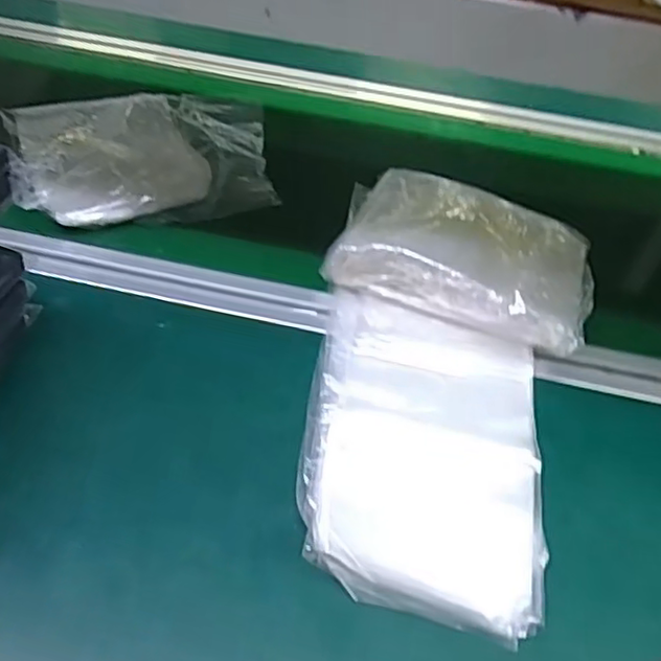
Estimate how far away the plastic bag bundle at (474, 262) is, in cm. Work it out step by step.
Opposite edges: (347, 220), (594, 300)
Physical size ≈ 19.2 cm
Size in the image = √((594 − 347)² + (300 − 220)²) = 260 px
Focal length ≈ 680 px
Depth = focal length × physical size / size in the image = 680 × 19.2 / 260 = 50.2 cm
